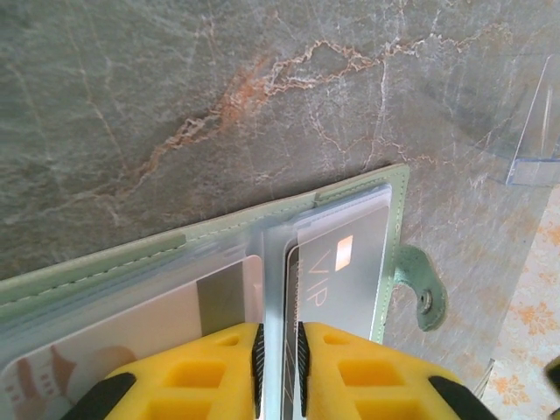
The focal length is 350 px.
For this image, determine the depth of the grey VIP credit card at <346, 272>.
About 0.120 m
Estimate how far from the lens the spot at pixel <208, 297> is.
About 0.078 m
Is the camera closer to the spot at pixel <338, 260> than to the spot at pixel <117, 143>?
Nope
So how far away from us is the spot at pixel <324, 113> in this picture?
About 0.104 m
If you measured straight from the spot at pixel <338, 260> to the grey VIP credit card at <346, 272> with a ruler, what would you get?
About 0.010 m
